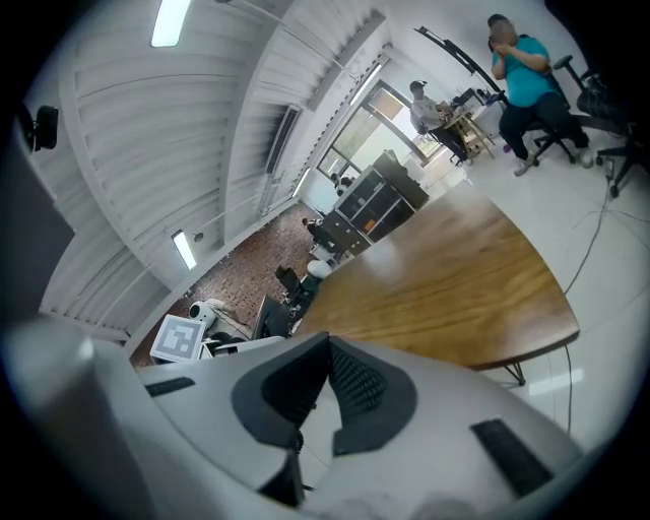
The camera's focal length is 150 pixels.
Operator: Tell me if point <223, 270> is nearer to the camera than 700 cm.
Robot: Yep.
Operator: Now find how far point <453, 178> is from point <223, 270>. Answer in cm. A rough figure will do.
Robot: 448 cm.
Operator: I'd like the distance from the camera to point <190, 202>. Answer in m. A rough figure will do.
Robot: 1.67 m.
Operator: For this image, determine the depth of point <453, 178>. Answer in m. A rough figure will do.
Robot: 1.70 m.
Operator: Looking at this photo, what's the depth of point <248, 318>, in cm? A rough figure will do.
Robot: 277 cm.
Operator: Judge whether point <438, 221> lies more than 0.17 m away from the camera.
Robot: Yep.
